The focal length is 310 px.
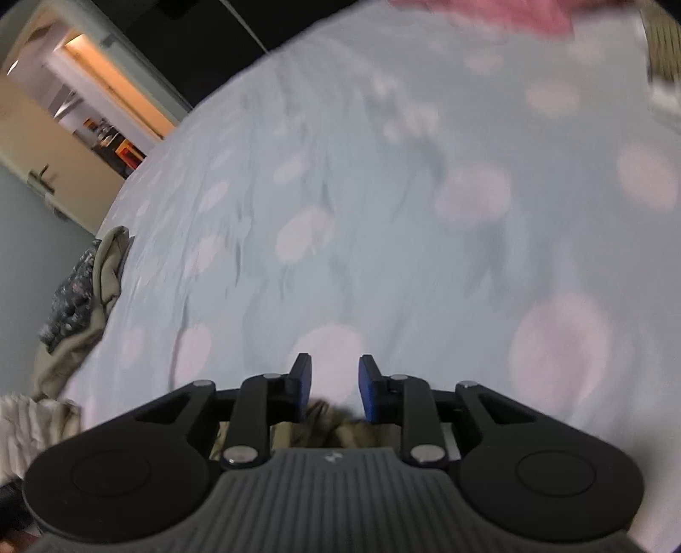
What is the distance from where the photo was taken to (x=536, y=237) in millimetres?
188

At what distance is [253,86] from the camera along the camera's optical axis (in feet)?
2.63

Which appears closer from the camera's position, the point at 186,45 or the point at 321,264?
the point at 321,264

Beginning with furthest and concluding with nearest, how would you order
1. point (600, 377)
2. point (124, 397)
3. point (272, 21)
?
point (272, 21) > point (124, 397) > point (600, 377)

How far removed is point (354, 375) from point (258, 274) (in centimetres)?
16.4

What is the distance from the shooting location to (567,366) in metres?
0.14

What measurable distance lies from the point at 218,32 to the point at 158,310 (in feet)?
7.21

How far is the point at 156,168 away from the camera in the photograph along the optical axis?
0.99m

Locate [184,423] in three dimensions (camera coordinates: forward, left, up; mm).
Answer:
(65, 36, -31)

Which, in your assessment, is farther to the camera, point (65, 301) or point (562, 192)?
point (65, 301)

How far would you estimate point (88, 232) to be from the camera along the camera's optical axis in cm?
176.5

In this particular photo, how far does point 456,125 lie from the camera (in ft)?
0.91

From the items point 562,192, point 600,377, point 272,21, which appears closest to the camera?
point 600,377

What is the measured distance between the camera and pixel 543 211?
0.631 feet

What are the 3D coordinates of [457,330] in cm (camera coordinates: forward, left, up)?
(19.4, -7.8, -2.5)

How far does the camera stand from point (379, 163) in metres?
0.31

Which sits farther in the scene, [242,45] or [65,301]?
[242,45]

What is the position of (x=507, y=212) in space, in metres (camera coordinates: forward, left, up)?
(0.209, -0.127, 0.059)

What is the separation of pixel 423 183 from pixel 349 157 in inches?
4.52

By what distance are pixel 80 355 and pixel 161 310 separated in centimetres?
30.2

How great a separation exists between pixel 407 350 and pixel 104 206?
2.59 meters

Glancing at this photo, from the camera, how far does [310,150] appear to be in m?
0.40

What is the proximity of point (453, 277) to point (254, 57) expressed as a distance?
2329 mm
